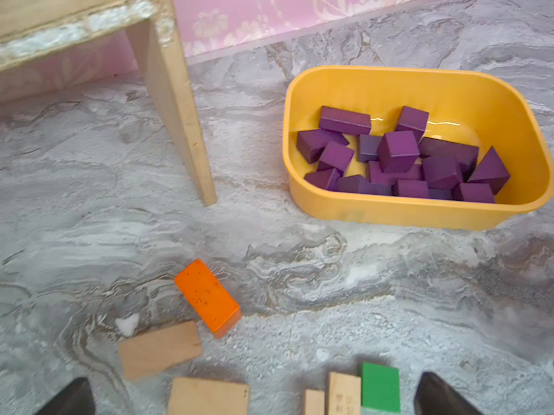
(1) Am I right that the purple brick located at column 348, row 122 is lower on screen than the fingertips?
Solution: No
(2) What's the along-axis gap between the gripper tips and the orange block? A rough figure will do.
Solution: Approx. 0.16 meters
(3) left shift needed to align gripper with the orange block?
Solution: Yes
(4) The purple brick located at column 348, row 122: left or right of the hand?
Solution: Right
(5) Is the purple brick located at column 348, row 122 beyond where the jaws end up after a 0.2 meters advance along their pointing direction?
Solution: Yes
